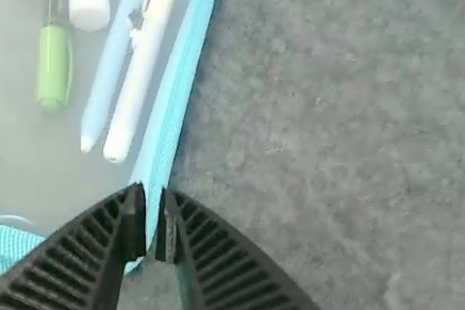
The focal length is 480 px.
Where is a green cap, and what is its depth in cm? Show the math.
Location: (54, 75)
Edge pixels: (39, 67), (71, 68)
Size in pixels = sqrt((71 - 39)^2 + (68 - 67)^2) = 32 px
Real size ≈ 1.5 cm
Depth = focal length * real size / size in pixels = 480 * 1.5 / 32 = 22.5 cm
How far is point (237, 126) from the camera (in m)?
0.245
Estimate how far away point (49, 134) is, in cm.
22.0
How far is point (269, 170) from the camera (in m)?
0.238
